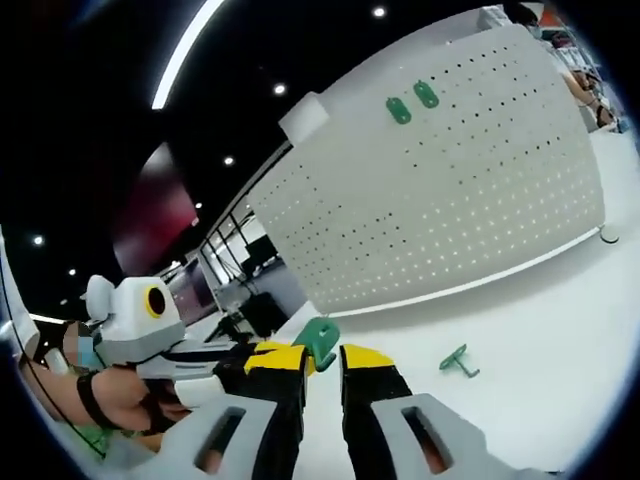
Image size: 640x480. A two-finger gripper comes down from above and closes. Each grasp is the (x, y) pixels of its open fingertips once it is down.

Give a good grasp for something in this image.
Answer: [[433, 359], [484, 362]]

